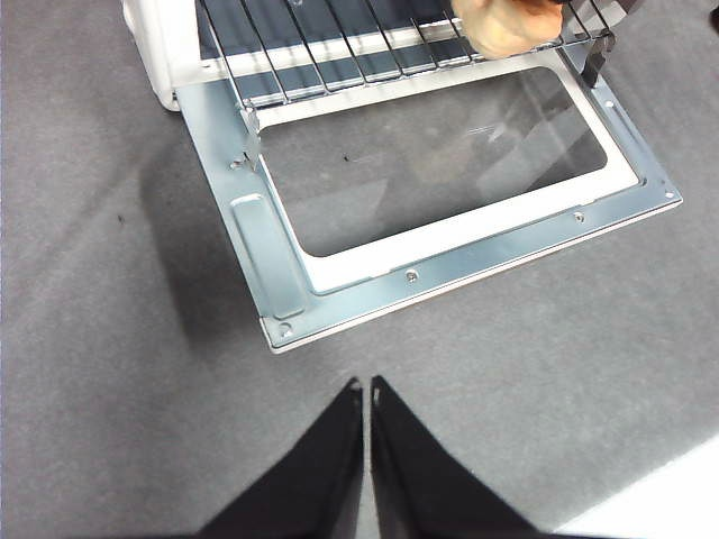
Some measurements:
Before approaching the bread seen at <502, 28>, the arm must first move 73 mm right and 97 mm up.
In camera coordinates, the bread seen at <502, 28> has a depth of 279 mm.
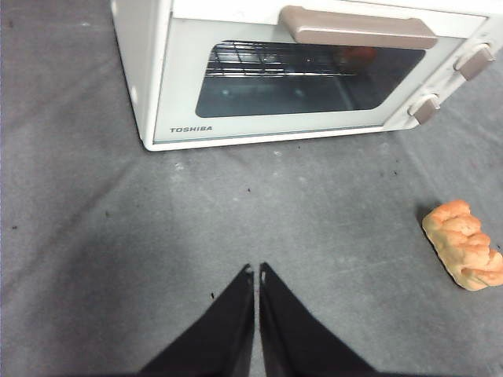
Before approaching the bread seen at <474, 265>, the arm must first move 234 mm right and 141 mm down.
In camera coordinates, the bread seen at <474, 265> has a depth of 387 mm.
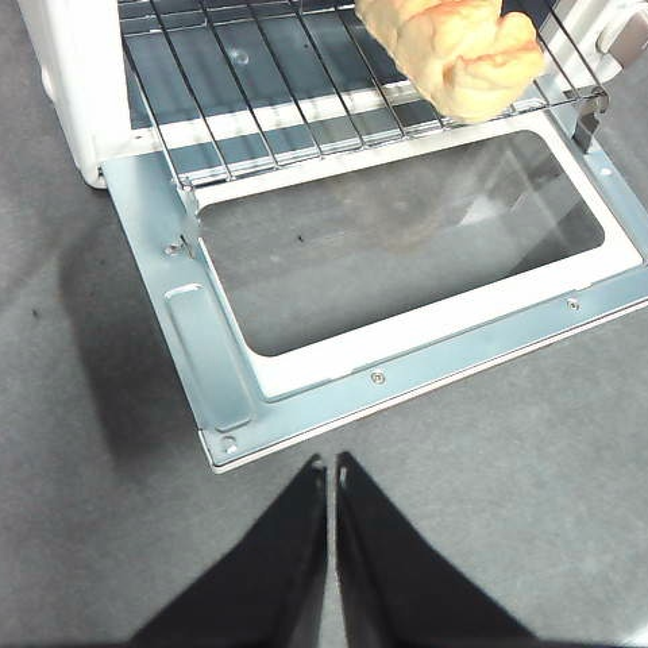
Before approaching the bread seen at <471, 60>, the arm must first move 65 mm right and 87 mm up.
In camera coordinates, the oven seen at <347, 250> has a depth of 362 mm.
